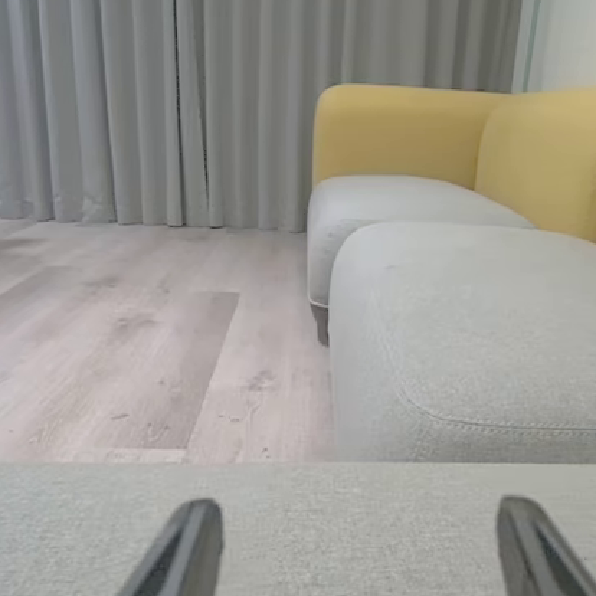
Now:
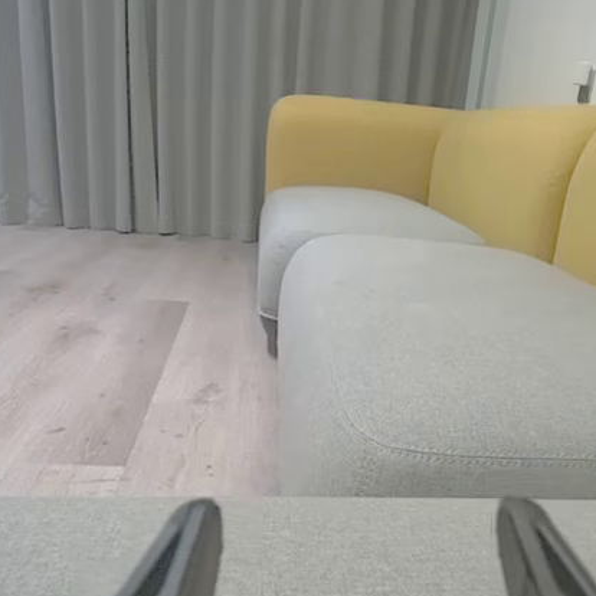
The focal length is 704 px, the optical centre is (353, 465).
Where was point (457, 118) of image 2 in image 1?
[503, 102]
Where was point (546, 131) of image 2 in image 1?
[594, 112]
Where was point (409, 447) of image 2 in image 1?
[464, 419]
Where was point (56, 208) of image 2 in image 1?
[110, 204]
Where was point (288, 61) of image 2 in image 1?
[334, 51]
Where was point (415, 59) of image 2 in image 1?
[461, 44]
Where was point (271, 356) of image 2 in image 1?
[321, 343]
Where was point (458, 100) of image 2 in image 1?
[504, 83]
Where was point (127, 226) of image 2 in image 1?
[178, 221]
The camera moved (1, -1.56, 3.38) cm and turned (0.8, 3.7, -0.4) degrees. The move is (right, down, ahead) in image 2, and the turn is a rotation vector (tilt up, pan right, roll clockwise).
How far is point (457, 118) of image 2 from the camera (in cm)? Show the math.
In image 1: (503, 102)
Lens distortion: small
Without the rotation = (503, 102) rotated by (-0.8, -3.7, 0.4) degrees = (458, 119)
Shift in x = 458 - 457 = 1 px, too small to triangulate
Depth ~ 247.5 cm
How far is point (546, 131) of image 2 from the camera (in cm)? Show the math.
In image 1: (594, 112)
Lens distortion: small
Without the rotation = (594, 112) rotated by (-0.8, -3.7, 0.4) degrees = (545, 132)
Shift in x = 545 - 546 = -1 px, too small to triangulate
Depth ~ 166.0 cm
